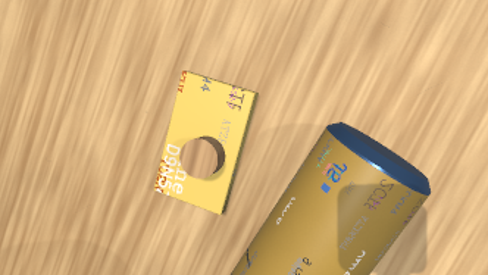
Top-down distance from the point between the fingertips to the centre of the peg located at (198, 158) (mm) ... 78
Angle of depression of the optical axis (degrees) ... 72
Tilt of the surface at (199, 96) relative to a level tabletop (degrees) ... 0
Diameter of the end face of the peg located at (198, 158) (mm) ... 21
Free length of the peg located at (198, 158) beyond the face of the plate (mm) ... 11
